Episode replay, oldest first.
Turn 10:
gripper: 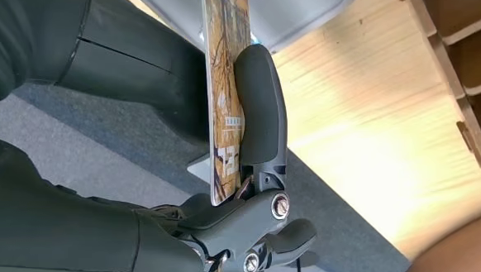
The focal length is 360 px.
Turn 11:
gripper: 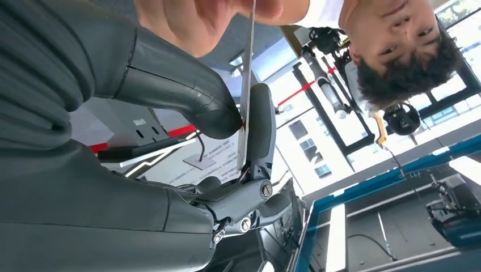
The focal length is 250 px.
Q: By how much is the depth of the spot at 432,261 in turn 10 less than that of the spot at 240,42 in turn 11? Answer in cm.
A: 263.9 centimeters.
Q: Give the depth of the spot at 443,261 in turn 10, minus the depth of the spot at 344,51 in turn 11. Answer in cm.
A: -134.2 centimeters.
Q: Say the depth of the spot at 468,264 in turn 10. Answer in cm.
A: Approx. 35.0 centimeters.
